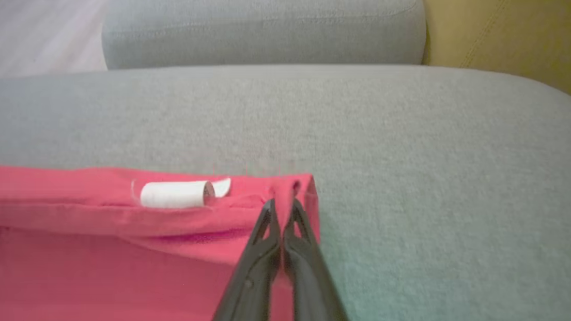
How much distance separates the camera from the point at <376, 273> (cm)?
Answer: 14.9 centimeters.
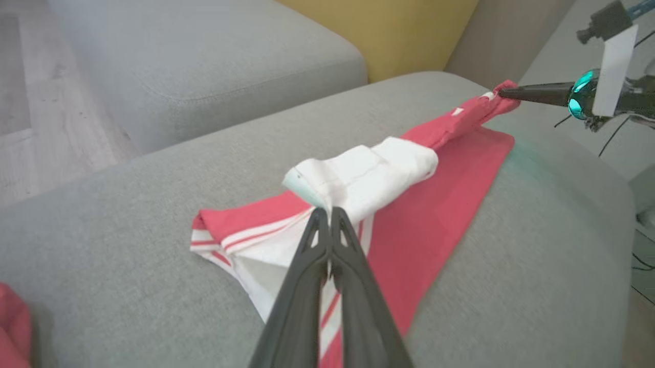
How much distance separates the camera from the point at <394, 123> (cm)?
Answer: 37.0 centimeters.
